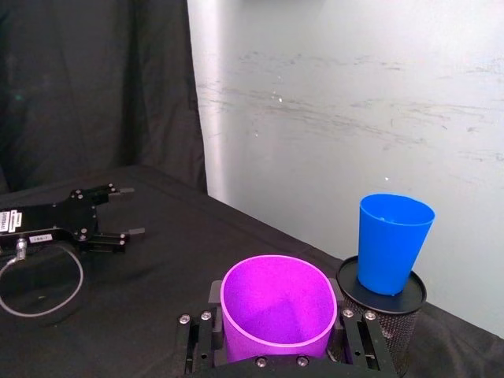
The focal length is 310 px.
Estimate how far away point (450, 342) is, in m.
0.353
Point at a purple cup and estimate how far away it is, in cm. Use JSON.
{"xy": [277, 299], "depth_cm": 16.5}
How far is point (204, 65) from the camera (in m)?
1.010
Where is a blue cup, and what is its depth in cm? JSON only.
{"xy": [394, 224], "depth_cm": 25.4}
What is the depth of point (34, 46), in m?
0.682
